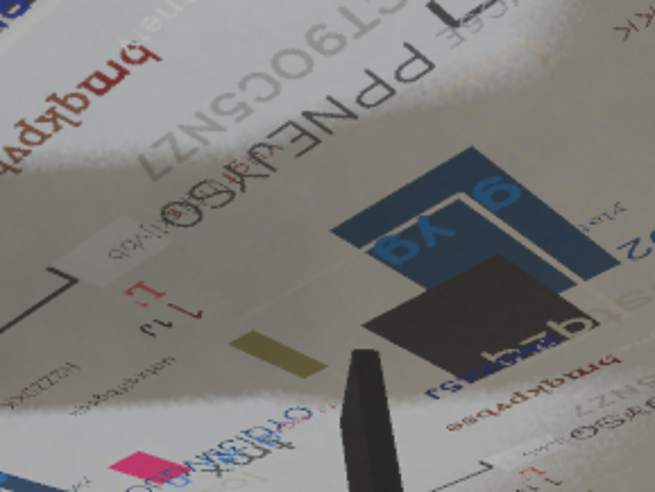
> How much further from the lens than the point at [567, 39] is the point at [84, 413]?
Approximately 5.3 centimeters
> depth from camera for the point at [207, 391]
Approximately 16.3 centimeters
> The point at [84, 413] to the point at [567, 39], how far?
Approximately 9.6 centimeters
> How far away does the point at [477, 420] sit from the point where this was shot?
Approximately 18.7 centimeters
